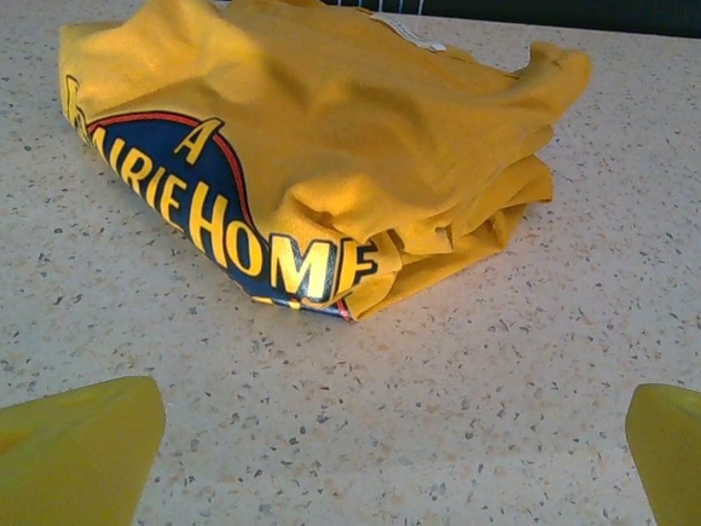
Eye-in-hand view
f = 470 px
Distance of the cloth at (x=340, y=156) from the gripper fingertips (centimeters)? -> 11.0 cm
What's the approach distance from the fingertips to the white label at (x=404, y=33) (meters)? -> 0.201 m
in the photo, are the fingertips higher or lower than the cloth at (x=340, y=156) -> lower
